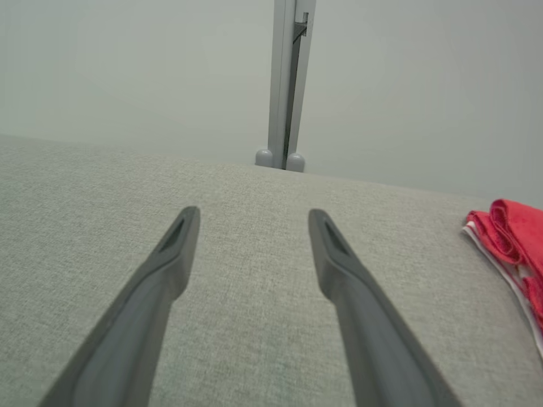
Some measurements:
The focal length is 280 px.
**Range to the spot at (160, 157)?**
approximately 13.4 inches

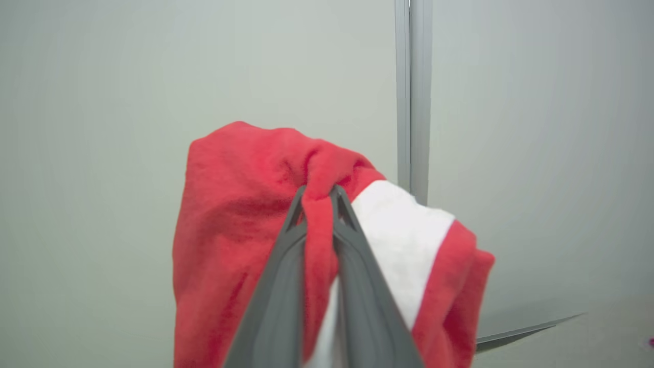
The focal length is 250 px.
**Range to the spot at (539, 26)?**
approximately 18.5 inches

